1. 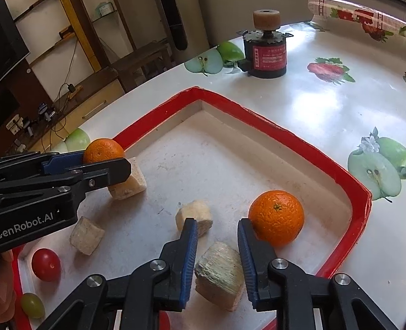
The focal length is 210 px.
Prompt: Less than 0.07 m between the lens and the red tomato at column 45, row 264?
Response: no

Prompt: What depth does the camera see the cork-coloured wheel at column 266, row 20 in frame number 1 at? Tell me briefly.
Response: Around 0.201 m.

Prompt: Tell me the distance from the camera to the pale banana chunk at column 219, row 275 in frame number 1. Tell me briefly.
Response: Roughly 0.100 m from the viewpoint.

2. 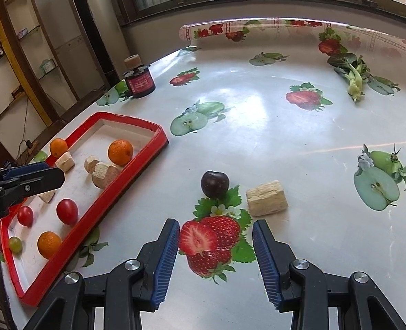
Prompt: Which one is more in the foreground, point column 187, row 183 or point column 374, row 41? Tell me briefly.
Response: Closer: point column 187, row 183

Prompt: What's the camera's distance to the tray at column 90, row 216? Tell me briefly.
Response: 0.208 m.

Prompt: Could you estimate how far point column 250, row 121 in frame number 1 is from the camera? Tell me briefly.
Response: That's 0.183 m.

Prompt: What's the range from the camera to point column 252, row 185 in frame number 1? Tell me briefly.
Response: Around 0.165 m.

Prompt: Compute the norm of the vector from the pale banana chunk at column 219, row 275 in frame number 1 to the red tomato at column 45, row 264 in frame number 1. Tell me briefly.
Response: Around 0.156 m.

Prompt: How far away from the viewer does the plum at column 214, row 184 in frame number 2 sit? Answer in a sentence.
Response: The plum at column 214, row 184 in frame number 2 sits about 0.201 m away.

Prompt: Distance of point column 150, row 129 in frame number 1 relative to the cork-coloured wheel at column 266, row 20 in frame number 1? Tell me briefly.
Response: 0.187 m or so.

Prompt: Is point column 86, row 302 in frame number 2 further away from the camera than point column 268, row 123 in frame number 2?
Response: no

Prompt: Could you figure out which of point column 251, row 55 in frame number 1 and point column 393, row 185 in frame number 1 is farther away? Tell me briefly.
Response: That would be point column 251, row 55 in frame number 1.

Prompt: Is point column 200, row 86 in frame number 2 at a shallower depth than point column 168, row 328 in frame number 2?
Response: no

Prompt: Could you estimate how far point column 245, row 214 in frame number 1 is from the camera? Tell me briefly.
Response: Around 0.152 m.

